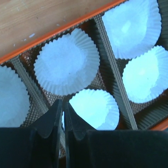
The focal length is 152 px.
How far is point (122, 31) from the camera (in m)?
0.218
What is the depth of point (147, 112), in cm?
26.3
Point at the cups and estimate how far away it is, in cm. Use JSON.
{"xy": [67, 61], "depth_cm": 21.0}
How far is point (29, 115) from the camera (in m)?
0.208
